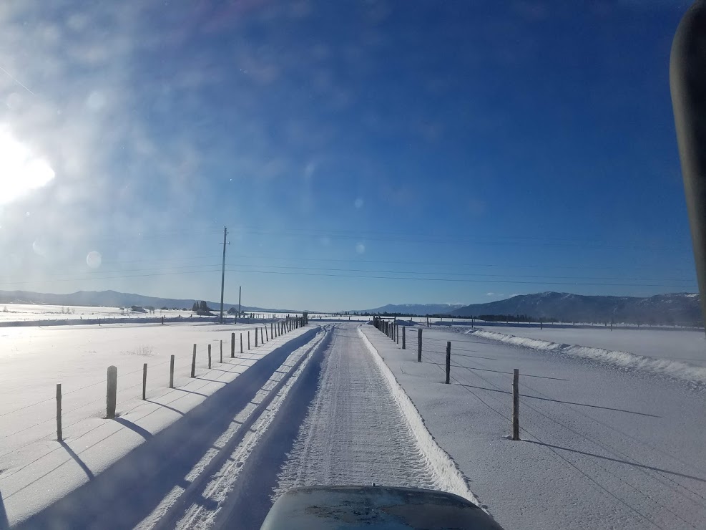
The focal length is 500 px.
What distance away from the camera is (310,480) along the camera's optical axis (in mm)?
6332

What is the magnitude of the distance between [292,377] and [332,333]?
3078cm

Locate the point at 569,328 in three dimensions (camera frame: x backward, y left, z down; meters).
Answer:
(-66.62, -28.74, 8.42)

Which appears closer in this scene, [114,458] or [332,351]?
[114,458]

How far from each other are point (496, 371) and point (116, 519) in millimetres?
14686

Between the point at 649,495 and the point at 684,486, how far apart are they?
65cm

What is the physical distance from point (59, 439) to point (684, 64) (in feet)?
28.6

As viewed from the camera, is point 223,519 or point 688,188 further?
point 223,519

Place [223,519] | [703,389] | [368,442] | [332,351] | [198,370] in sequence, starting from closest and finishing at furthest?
[223,519], [368,442], [703,389], [198,370], [332,351]

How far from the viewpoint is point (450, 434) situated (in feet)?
26.7

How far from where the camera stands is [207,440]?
8055mm

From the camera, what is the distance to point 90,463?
20.6 ft

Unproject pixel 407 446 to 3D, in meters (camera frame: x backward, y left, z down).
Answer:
(-7.95, -0.86, 2.88)

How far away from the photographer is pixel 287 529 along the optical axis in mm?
2461

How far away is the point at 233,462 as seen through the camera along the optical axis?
6883mm

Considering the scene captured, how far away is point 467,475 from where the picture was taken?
19.8ft

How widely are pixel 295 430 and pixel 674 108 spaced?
7.79 metres

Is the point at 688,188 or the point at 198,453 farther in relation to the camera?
the point at 198,453

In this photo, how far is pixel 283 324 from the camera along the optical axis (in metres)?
47.1

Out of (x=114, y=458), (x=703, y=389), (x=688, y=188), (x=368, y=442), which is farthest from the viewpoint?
(x=703, y=389)

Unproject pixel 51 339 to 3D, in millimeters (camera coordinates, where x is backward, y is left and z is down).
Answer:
(-33469, 20173, 4995)

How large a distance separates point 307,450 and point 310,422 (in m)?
1.89

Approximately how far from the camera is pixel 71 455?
262 inches
